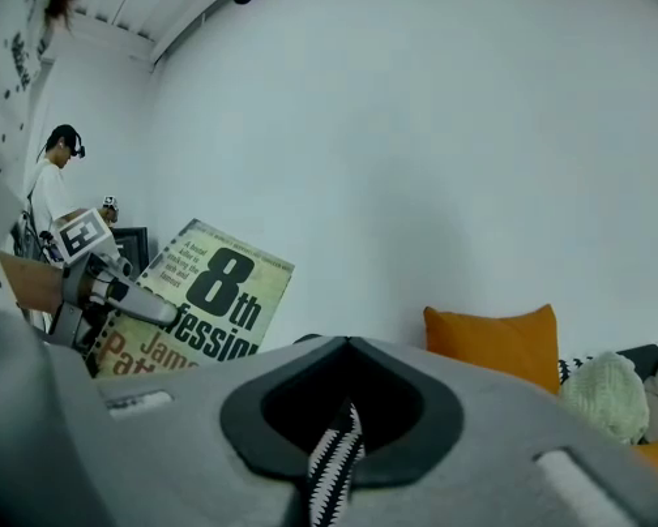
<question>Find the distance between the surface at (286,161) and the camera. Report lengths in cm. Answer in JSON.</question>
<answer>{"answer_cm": 58.5}</answer>
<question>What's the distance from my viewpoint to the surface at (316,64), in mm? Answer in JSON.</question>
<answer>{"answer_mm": 465}</answer>
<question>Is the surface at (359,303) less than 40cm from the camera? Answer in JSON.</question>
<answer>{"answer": false}</answer>
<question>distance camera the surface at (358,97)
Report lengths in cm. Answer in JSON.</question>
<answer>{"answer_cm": 43.8}</answer>
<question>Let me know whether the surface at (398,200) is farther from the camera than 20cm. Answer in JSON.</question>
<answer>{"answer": true}</answer>
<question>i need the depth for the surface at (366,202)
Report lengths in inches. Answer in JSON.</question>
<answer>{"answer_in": 19.7}</answer>
